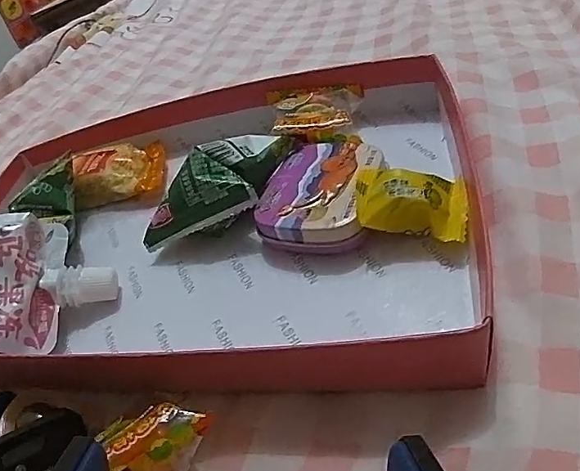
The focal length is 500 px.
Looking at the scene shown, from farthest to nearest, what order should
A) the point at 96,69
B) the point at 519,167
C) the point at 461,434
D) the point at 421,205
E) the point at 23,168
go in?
the point at 96,69 → the point at 23,168 → the point at 519,167 → the point at 421,205 → the point at 461,434

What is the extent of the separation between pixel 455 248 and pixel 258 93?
0.147 m

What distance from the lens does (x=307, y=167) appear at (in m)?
0.222

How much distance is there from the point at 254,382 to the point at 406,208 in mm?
84

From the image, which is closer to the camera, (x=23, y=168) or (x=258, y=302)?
(x=258, y=302)

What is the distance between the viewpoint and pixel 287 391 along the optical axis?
0.158 m

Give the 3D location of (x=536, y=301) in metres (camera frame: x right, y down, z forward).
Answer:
(0.086, 0.020, 0.160)

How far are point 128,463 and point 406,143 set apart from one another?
7.54 inches

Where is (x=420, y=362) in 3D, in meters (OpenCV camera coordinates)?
(0.037, 0.035, 0.136)

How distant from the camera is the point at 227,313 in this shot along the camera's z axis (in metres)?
0.195

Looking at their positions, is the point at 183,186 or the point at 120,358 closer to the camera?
the point at 120,358

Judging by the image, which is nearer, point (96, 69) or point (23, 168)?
point (23, 168)

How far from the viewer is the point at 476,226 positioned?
0.532 ft

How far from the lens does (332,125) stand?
0.775 feet

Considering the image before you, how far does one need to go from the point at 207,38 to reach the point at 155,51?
0.061 meters

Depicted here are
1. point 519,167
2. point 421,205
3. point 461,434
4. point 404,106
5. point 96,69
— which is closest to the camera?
point 461,434

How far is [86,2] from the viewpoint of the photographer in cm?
192.7

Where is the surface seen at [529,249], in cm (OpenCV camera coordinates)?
(9.1, 0.3, 17.7)

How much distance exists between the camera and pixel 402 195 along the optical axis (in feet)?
0.604

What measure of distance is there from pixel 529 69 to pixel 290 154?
16.4 cm

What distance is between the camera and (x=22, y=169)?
0.320 metres

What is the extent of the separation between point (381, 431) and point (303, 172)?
0.117 m

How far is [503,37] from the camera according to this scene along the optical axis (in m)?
0.341
